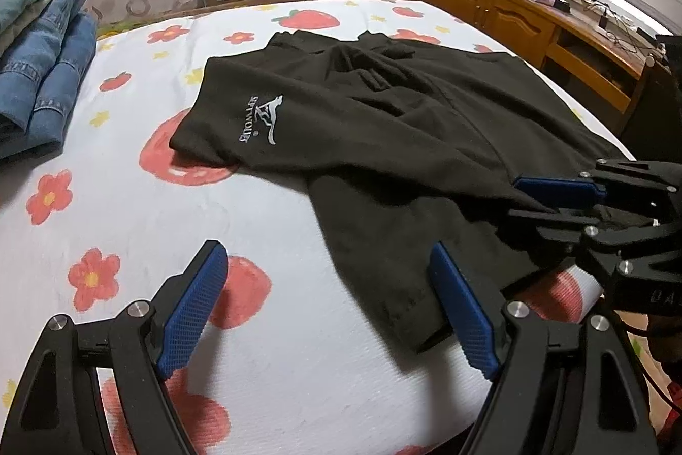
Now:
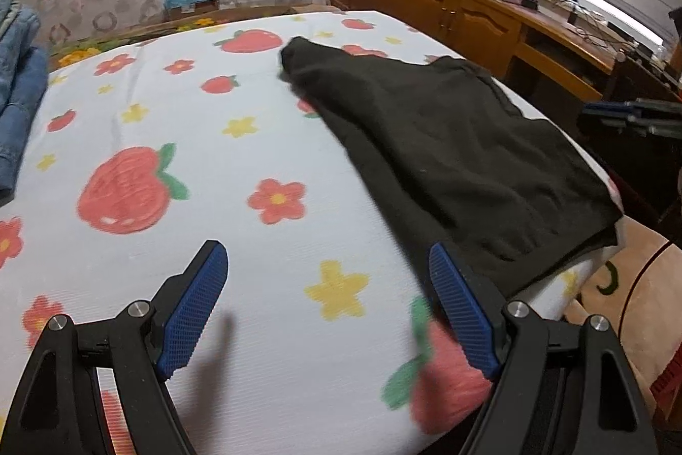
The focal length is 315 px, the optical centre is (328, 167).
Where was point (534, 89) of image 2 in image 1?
hidden
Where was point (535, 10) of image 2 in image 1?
[567, 12]
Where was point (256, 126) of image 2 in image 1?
hidden
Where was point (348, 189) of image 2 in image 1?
hidden
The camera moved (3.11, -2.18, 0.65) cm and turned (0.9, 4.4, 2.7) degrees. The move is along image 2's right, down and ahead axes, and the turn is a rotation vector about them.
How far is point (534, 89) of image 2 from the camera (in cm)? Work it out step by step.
Same point in image 1: hidden, so can't triangulate
Depth by eye ≈ 133.6 cm
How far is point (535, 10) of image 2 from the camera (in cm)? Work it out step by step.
Same point in image 1: (567, 12)
Lens distortion: too large to triangulate
Depth by eye ≈ 116.4 cm
